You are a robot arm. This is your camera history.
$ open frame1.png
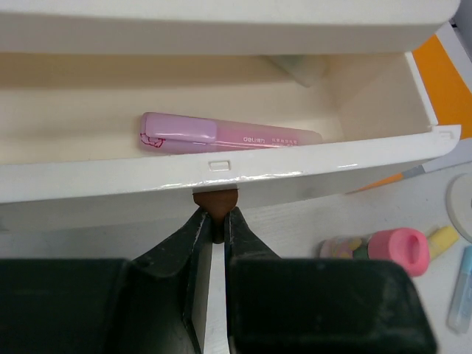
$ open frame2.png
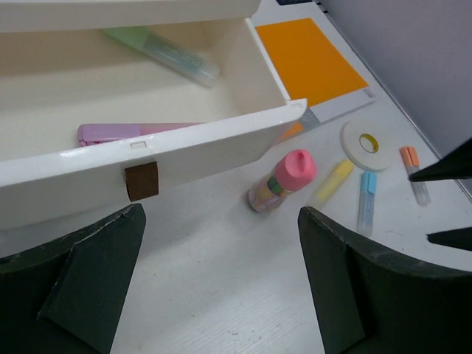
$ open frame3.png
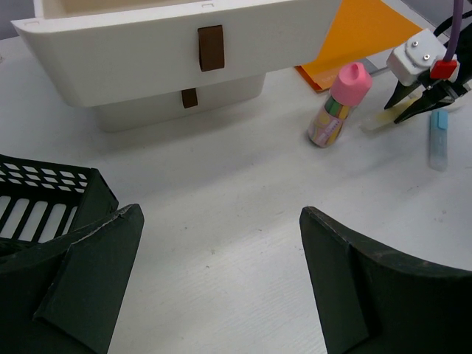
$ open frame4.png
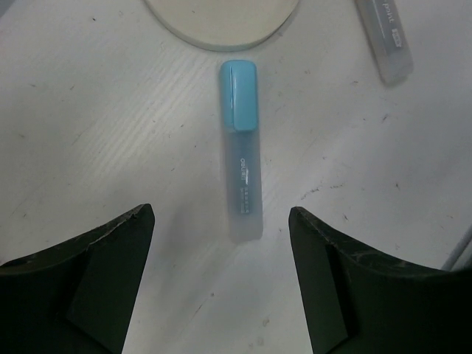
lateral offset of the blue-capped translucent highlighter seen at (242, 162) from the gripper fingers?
1.3 cm to the right
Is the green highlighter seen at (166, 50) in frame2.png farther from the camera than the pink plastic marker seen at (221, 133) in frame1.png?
yes
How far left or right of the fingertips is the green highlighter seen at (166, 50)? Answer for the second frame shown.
5.6 cm to the left
